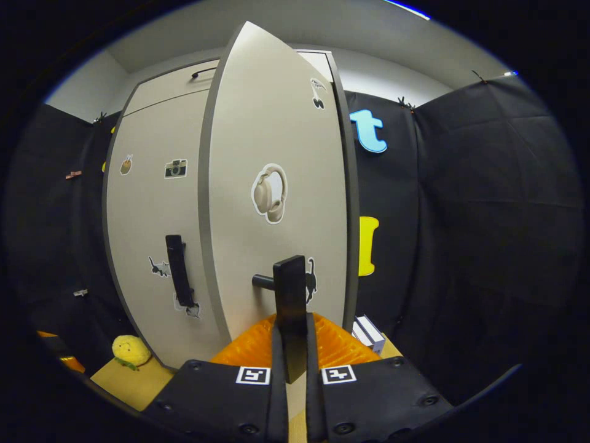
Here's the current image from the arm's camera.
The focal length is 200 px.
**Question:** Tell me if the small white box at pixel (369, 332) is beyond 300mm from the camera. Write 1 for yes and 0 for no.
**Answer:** 1

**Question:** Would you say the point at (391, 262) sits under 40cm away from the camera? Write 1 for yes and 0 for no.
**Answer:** 0

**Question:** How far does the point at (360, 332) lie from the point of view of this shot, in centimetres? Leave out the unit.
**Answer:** 44.5

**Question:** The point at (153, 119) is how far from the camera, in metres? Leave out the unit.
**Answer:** 0.268

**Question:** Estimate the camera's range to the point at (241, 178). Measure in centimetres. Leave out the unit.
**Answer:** 13.0

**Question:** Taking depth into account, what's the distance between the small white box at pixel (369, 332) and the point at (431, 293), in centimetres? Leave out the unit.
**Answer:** 48.0

